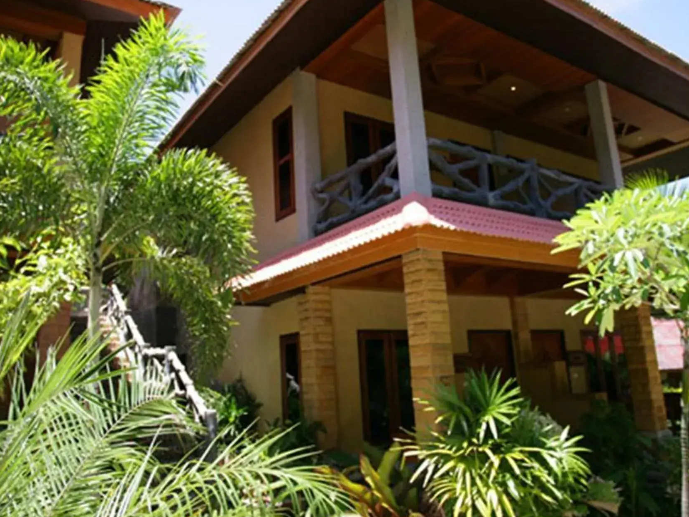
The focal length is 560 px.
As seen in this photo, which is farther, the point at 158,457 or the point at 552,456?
the point at 158,457

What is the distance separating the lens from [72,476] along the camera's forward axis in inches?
117

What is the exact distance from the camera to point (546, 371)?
12.5 meters

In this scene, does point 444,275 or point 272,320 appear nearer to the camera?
point 444,275

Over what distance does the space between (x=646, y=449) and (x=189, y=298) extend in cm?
743

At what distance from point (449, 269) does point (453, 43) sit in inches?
147

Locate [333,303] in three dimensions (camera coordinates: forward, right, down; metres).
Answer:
(9.50, -0.19, 0.76)

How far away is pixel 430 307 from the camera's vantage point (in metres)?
6.50

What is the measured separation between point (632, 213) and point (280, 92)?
285 inches

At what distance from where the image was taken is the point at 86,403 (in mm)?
3915

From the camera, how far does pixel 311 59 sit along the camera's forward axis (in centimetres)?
935

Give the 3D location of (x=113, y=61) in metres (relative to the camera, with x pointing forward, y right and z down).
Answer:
(6.21, -2.61, -2.23)

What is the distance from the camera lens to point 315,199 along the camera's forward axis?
9.31 metres

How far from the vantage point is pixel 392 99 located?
8213 millimetres

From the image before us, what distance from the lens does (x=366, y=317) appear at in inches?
387

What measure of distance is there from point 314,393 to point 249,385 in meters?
3.06

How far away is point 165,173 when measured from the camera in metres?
6.17

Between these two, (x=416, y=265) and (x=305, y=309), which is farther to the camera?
(x=305, y=309)

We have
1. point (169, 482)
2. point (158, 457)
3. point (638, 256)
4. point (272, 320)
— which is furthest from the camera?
point (272, 320)

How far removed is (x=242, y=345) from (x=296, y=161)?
14.0 feet

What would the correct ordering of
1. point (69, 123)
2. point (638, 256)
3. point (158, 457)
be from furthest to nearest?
1. point (158, 457)
2. point (69, 123)
3. point (638, 256)

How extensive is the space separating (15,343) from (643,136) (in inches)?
563

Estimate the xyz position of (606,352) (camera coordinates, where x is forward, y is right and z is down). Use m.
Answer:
(14.59, 6.66, 2.38)
